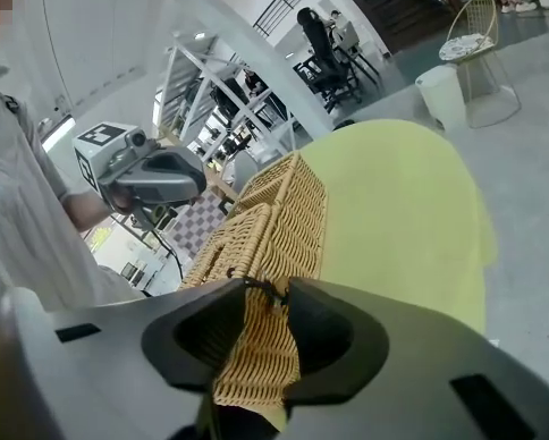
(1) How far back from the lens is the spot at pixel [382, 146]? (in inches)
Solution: Roughly 9.7in
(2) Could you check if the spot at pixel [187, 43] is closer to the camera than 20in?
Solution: No
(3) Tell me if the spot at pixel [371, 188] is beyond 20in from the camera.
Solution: No
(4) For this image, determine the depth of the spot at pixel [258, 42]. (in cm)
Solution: Roughly 104.9cm
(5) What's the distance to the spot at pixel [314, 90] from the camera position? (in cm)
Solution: Roughly 153.0cm
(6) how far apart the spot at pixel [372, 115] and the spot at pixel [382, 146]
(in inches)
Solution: Roughly 62.8in
